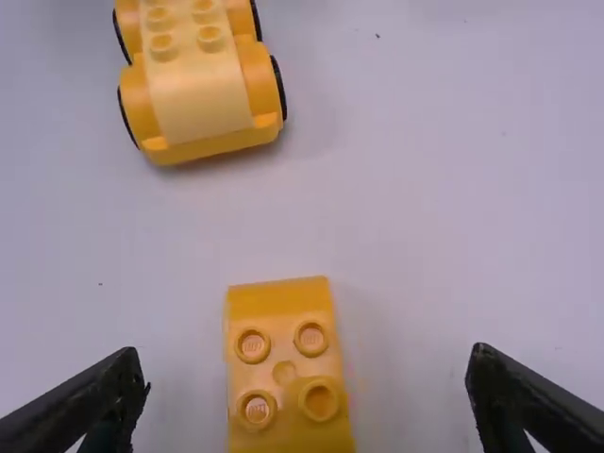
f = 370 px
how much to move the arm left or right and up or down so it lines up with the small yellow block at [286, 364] left by 0.2in / up by 0.1in
